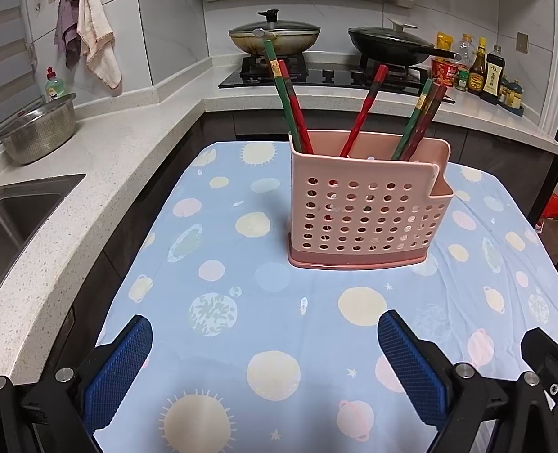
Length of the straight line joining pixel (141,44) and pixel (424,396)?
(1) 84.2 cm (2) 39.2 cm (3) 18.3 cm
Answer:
1
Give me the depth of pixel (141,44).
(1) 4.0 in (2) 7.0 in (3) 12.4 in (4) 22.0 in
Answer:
4
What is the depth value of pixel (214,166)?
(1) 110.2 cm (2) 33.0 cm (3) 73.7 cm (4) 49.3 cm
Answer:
4
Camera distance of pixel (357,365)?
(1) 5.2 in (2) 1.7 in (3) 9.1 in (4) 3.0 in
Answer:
3
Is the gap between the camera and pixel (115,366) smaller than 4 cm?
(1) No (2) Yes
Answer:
1
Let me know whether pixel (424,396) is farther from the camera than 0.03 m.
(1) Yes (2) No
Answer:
1
